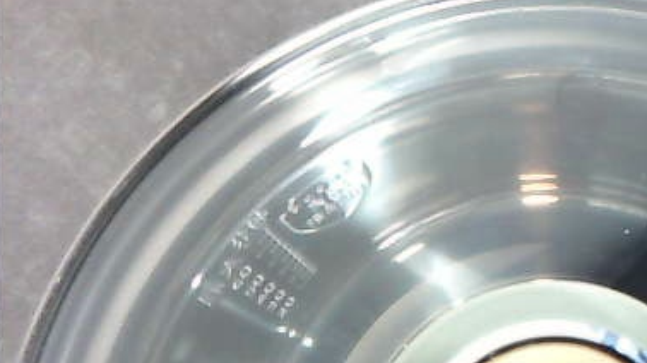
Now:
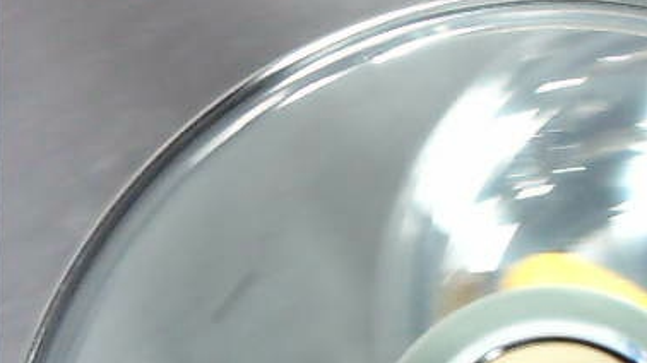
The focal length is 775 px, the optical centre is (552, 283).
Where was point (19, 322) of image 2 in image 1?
out of view
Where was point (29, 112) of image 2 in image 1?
out of view
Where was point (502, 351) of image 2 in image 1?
moved
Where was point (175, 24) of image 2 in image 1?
out of view
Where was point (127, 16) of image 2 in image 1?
out of view
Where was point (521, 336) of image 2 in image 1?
moved
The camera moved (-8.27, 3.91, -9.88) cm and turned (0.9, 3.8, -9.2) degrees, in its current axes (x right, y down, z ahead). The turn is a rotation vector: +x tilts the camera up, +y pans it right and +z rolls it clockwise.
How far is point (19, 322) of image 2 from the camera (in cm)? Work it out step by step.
In image 1: out of view, so can't triangulate
Depth: about 38.1 cm
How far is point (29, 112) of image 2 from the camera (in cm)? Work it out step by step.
In image 1: out of view, so can't triangulate
Depth: about 40.3 cm
